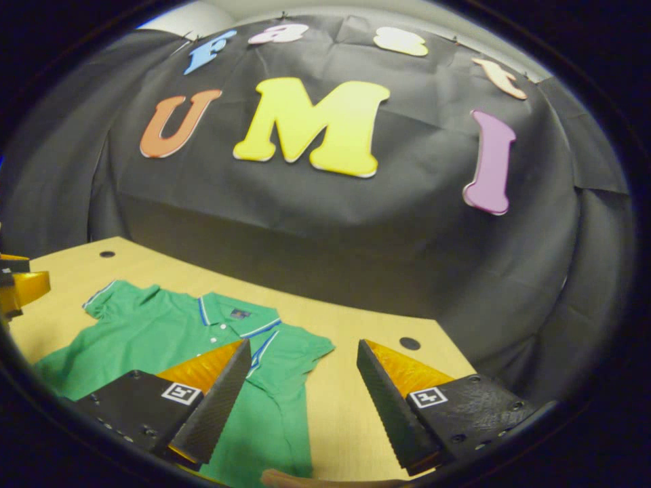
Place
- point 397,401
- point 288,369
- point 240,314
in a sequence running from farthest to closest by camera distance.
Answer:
point 240,314 → point 288,369 → point 397,401

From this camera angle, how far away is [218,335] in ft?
0.99

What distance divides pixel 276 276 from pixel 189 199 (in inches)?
12.78

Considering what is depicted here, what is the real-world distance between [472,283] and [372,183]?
0.38 m

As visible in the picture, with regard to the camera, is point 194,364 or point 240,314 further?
point 240,314

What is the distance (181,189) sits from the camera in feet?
1.54

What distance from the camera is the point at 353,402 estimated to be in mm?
228

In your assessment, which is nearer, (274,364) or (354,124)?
(274,364)

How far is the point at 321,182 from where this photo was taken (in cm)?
45.0

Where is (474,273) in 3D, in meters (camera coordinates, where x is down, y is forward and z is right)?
(0.080, 0.451, 0.381)

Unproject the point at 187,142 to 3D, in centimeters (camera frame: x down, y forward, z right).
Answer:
(-33.3, 45.6, -38.1)

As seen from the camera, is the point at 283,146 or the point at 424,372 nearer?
the point at 424,372

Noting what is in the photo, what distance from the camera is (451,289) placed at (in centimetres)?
47.5

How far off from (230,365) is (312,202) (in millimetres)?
403

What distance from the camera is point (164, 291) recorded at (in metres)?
0.36

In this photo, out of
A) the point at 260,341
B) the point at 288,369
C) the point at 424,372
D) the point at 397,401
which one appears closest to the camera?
the point at 397,401

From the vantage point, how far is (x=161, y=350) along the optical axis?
215 millimetres

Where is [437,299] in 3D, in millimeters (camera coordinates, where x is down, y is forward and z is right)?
(161, 492, 294)

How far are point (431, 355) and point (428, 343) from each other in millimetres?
48

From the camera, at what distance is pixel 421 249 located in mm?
457

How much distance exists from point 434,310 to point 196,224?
2.231ft

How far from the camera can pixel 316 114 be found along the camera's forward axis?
0.43 metres

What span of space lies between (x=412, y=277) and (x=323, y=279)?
0.22 meters
